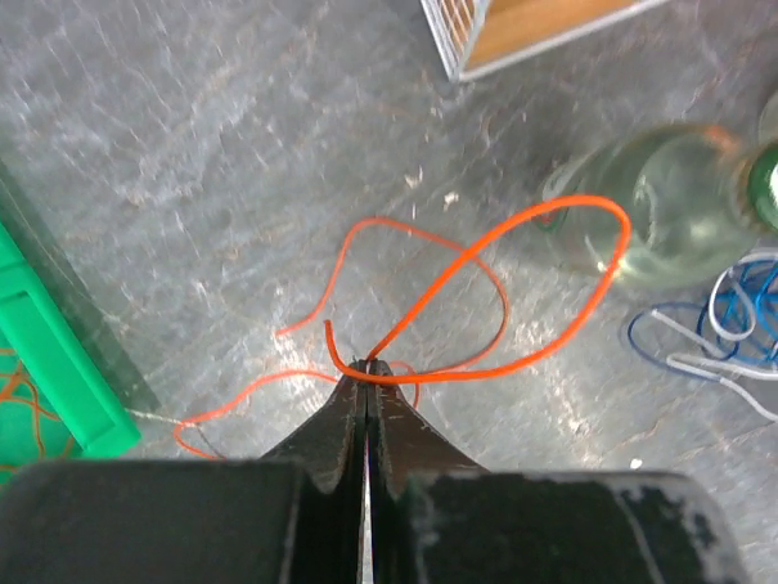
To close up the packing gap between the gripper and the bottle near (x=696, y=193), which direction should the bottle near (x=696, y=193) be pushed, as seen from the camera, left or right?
left

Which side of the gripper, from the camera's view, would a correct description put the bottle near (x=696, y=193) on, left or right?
right

